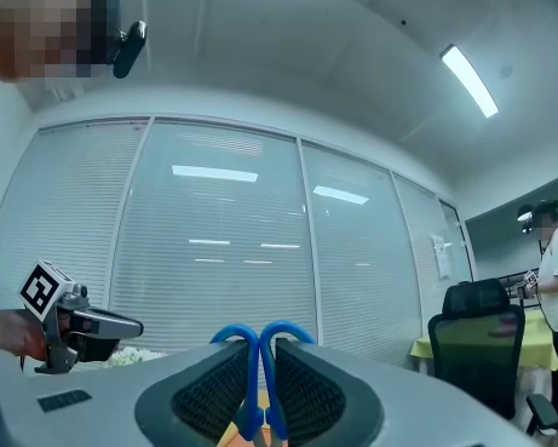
| the spot at (283, 210) → the spot at (132, 110) length (m) | 1.37 |
| the spot at (283, 210) depth (from camera) (m) | 1.14 |
| depth reading for the spot at (131, 162) (m) | 0.91 |
| the spot at (377, 263) observed depth (m) | 1.27 |
